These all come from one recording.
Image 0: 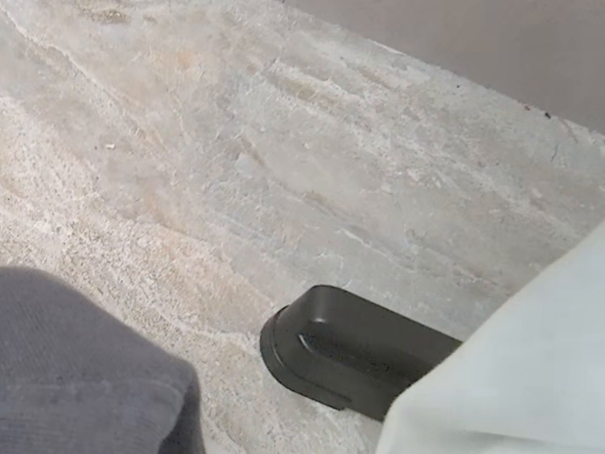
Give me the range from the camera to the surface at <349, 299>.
about 28.3 cm

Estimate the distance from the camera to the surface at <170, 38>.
about 38.9 cm

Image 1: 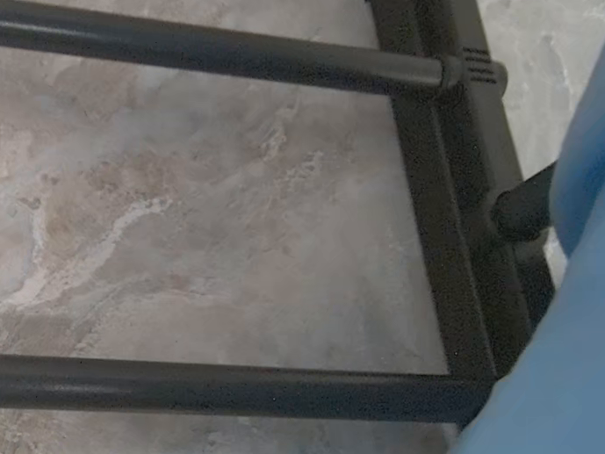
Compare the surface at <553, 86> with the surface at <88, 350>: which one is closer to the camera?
the surface at <88, 350>

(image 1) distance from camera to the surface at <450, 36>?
about 36.2 cm

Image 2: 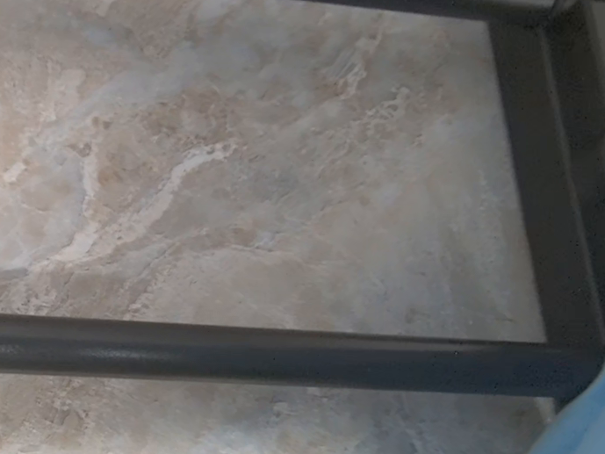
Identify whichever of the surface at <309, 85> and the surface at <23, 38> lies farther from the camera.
the surface at <309, 85>

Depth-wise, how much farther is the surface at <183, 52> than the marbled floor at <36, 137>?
about 4.6 cm

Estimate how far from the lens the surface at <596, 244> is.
about 29.5 cm

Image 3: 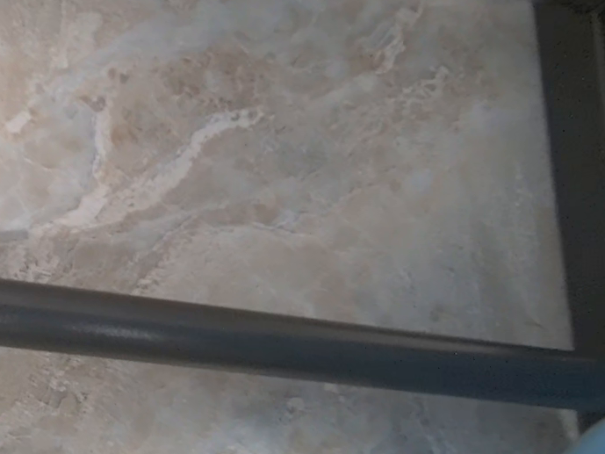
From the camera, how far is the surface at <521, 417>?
about 26.4 cm

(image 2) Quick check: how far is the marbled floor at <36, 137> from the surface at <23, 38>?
about 4.6 cm

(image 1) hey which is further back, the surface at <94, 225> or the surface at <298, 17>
the surface at <298, 17>

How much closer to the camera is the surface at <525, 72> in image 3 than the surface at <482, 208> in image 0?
11.1 cm

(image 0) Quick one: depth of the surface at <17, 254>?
about 25.7 cm

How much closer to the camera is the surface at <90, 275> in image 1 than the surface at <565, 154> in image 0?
25.8 cm

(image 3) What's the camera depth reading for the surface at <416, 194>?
about 27.7 cm

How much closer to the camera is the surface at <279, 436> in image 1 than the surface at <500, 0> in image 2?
5.1 cm

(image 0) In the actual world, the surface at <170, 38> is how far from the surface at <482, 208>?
about 21.8 cm

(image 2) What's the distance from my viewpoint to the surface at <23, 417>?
about 19.1 cm

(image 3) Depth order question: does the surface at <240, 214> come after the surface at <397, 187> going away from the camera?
no

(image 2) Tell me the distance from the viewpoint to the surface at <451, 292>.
about 29.1 cm

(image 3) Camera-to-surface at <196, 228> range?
about 22.5 cm

